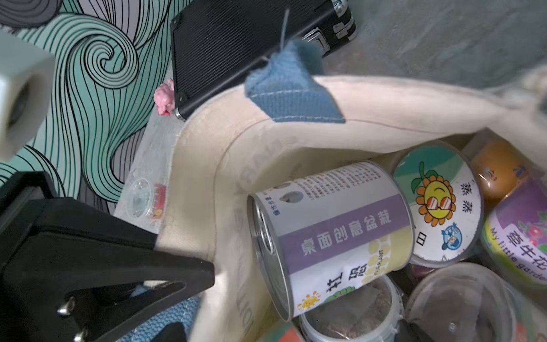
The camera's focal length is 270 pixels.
Pixel x=235, y=98 is at a depth of 140 mm.
From the viewpoint of this photo, pixel x=73, y=7 is 527 mm away.
Pixel x=366, y=188 and pixel x=115, y=59 differ in depth, and the closer of them is pixel x=366, y=188.
The distance from the camera to pixel x=201, y=163 comes out to 159 mm.
Pixel x=312, y=289 sits 146 mm from the camera.
Pixel x=190, y=187 has a depth from the camera of 157 mm.
